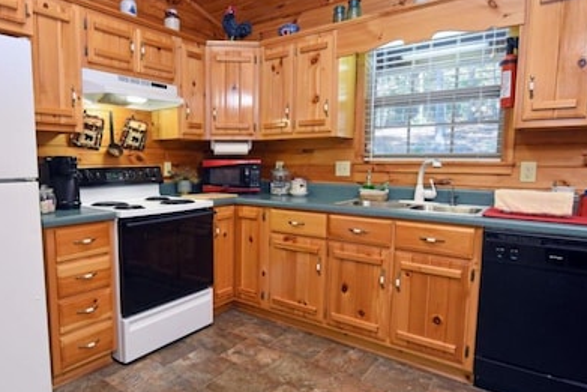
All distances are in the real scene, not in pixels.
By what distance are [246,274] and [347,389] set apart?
117cm

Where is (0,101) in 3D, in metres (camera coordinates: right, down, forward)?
(-1.21, -0.39, 1.37)

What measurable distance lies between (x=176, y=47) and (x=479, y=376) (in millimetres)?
2848

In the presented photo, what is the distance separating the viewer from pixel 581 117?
2285 millimetres

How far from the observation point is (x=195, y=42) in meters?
2.96

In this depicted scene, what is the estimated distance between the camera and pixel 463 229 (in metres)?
2.22

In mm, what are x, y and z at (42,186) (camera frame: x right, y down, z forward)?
(-1509, -55, 2034)

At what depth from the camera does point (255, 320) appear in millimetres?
2925

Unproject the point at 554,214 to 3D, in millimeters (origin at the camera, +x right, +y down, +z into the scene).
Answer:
(1274, 94, 2219)

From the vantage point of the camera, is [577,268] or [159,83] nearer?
[577,268]

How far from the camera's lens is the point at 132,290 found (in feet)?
6.96

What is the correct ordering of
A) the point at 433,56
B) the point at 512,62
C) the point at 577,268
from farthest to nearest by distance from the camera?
the point at 433,56, the point at 512,62, the point at 577,268

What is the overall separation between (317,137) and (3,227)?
225cm

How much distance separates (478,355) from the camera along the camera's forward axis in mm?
2239

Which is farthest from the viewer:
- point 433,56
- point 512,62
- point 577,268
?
point 433,56

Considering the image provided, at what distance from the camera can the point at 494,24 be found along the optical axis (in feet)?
8.10

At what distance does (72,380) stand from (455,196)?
8.68 feet

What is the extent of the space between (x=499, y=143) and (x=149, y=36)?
2442 mm

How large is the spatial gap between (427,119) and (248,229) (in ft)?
5.00

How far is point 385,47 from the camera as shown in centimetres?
297

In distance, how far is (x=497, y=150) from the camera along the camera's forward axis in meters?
2.76

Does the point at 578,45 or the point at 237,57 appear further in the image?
the point at 237,57

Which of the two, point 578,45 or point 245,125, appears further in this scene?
point 245,125
